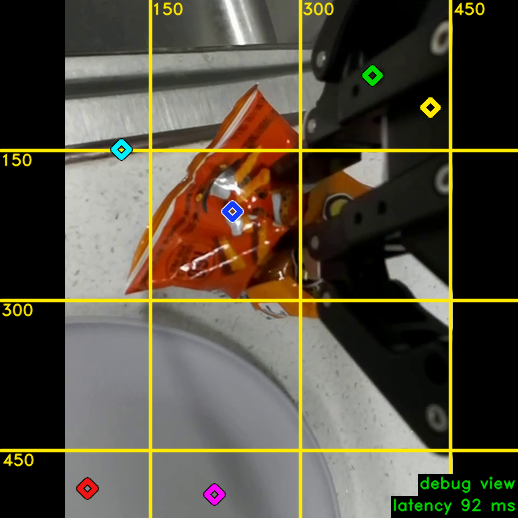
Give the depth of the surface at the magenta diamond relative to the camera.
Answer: about 190 mm
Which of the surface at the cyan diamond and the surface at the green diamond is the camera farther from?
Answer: the surface at the cyan diamond
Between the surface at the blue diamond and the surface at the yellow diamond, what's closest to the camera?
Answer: the surface at the yellow diamond
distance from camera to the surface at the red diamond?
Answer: about 163 mm
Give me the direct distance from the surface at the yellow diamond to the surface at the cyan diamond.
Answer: about 150 mm
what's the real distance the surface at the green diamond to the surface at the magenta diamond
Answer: about 193 mm
